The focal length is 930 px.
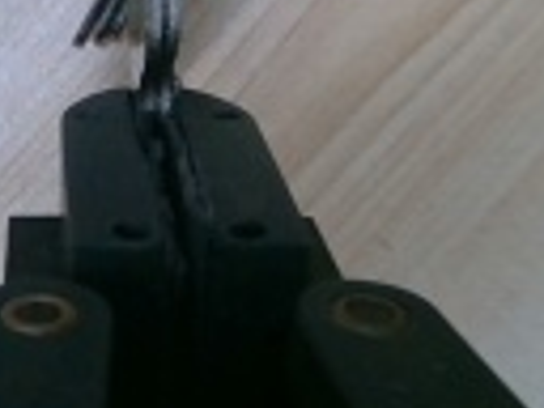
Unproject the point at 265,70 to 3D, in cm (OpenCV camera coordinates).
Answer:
(-0.2, -2.4, 16.9)

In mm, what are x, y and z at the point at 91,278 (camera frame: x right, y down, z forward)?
(-16, 7, 80)

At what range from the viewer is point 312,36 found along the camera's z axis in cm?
17.0

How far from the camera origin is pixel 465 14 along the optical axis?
6.82 inches

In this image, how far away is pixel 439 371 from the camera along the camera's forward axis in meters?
0.072

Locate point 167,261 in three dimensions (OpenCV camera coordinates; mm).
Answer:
(-9, 5, 82)

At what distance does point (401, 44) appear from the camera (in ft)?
0.565

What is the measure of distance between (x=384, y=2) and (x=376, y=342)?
108mm

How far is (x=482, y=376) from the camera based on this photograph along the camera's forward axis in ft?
0.236

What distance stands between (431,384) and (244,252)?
0.019 metres

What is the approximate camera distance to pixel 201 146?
0.097 meters

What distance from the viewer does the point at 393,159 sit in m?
0.173

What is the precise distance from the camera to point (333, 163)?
0.172 metres

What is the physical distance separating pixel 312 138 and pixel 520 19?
4.2cm

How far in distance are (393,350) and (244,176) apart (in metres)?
0.025

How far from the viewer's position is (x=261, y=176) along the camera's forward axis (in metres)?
0.093
